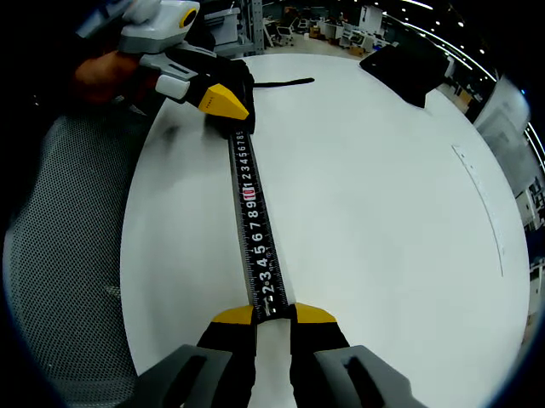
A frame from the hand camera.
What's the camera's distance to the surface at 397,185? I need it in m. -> Around 0.167 metres
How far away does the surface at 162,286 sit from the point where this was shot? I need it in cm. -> Around 13.3 centimetres
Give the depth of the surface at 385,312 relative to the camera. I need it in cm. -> Around 11.8 centimetres
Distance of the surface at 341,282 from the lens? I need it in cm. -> Around 13.2 centimetres
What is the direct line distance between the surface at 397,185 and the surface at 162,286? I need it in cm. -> Around 26.2 centimetres
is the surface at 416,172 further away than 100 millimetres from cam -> Yes
